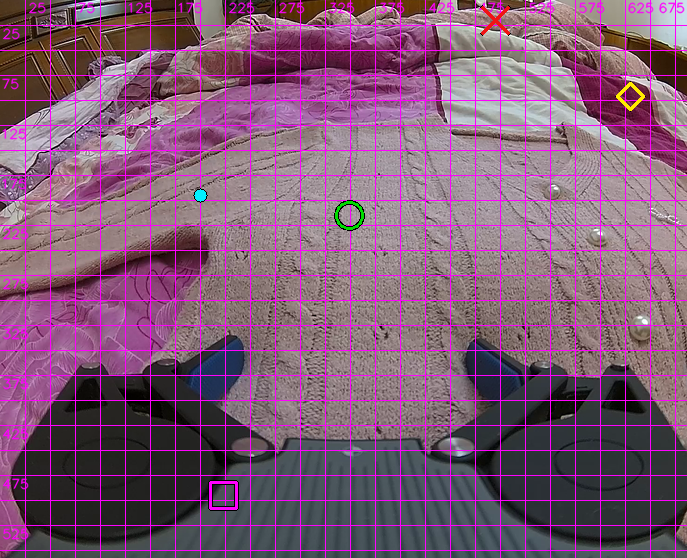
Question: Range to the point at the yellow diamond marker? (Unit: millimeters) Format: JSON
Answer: {"value_mm": 427}

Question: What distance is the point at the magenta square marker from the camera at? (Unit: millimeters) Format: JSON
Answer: {"value_mm": 47}

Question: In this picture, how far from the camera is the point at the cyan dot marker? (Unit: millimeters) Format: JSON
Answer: {"value_mm": 236}

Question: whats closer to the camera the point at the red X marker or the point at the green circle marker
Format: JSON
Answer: {"value": "point at the green circle marker"}

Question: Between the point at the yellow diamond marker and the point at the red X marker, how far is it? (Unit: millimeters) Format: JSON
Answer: {"value_mm": 582}

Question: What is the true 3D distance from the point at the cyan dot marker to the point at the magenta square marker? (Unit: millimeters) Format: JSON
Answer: {"value_mm": 229}

